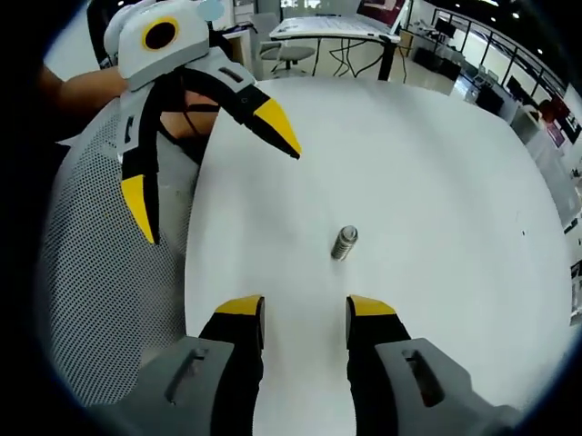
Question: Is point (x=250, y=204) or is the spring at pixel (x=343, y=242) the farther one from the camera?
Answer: Point (x=250, y=204).

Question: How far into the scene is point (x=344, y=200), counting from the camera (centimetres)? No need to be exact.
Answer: Approx. 22 centimetres.

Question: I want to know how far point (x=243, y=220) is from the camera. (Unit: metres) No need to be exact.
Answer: Approx. 0.22 metres.

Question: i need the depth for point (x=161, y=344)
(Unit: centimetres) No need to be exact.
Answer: Approx. 14 centimetres.

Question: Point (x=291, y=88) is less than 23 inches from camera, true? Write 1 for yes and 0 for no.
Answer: 1

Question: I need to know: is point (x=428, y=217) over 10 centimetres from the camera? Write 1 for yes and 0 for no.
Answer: 1

